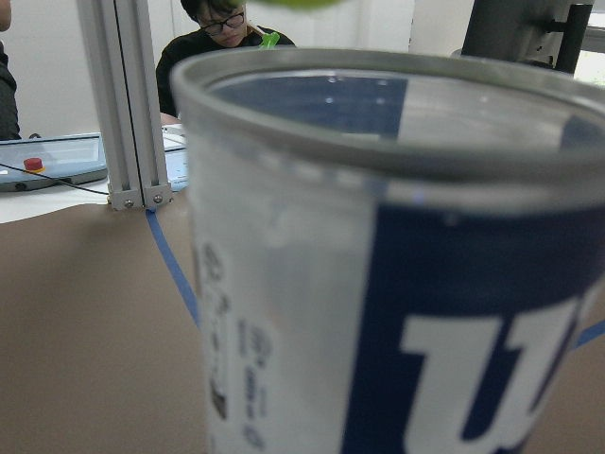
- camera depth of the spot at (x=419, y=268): 11.3 centimeters
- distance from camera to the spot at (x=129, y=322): 34.8 centimeters
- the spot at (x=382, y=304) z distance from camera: 11.4 centimeters
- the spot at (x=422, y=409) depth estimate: 13.1 centimeters
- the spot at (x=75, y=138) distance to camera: 96.9 centimeters
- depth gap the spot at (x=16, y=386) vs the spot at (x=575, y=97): 4.0 centimeters
